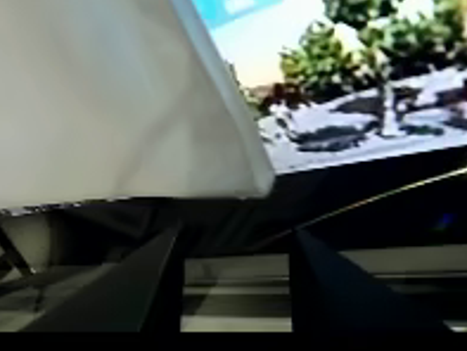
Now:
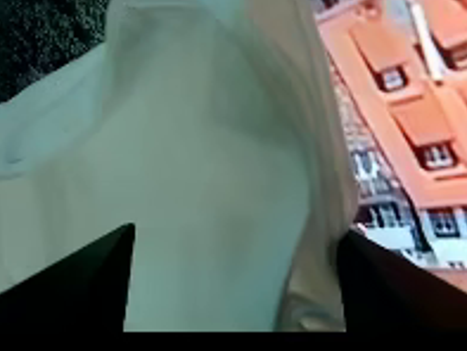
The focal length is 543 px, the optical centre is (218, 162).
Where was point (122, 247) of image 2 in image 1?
on the gripper
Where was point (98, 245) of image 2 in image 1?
on the gripper
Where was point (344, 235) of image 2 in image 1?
on the gripper
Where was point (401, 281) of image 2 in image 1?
on the gripper
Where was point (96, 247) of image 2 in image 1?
on the gripper
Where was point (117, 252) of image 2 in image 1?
on the gripper
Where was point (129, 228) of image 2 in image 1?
on the gripper
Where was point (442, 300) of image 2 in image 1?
on the gripper
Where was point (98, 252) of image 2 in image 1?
on the gripper
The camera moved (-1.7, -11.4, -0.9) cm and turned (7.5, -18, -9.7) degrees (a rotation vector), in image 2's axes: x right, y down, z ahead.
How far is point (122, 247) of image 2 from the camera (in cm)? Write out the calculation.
In image 1: it moves with the camera, so can't triangulate
Depth by eye ≈ 15.0 cm
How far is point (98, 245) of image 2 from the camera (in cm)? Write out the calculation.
In image 1: it moves with the camera, so can't triangulate
Depth by eye ≈ 14.6 cm
